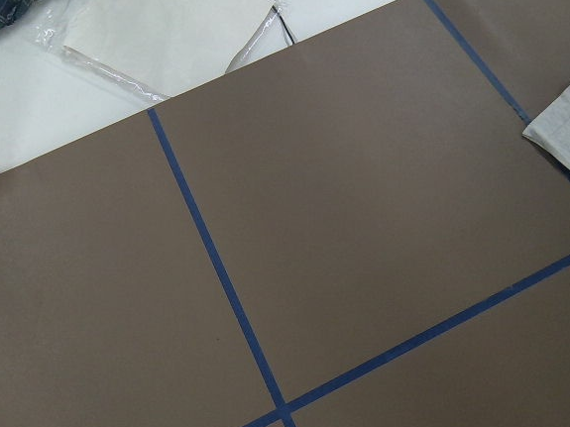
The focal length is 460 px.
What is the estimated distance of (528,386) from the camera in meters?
0.442

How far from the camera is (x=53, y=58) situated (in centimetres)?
75.0

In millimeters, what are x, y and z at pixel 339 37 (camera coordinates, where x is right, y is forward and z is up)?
(72, 613, 233)

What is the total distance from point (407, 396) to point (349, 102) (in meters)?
0.345

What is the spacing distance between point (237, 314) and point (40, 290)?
0.225 meters

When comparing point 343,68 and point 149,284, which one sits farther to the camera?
point 343,68

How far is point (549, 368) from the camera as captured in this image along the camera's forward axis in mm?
447

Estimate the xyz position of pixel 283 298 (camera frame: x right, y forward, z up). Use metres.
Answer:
(-0.002, 0.492, -0.091)

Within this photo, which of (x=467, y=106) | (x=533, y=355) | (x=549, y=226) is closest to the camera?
(x=533, y=355)

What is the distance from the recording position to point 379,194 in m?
0.527

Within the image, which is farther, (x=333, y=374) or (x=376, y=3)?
(x=376, y=3)

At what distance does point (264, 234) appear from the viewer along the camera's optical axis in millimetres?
520

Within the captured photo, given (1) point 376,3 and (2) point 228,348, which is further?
(1) point 376,3

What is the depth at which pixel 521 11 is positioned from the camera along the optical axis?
607 millimetres

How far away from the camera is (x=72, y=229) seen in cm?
54.0

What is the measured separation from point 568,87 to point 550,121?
0.056m

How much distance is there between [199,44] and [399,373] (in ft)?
1.876

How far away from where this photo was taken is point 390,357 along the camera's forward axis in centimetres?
46.2

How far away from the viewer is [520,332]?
46.1 cm

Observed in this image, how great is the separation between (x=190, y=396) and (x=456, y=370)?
0.267 m

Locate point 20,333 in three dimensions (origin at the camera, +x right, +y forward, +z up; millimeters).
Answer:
(-286, 500, -130)

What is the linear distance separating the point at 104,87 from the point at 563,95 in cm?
64.1

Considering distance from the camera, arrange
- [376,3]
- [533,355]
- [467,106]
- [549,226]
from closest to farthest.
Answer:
1. [533,355]
2. [549,226]
3. [467,106]
4. [376,3]
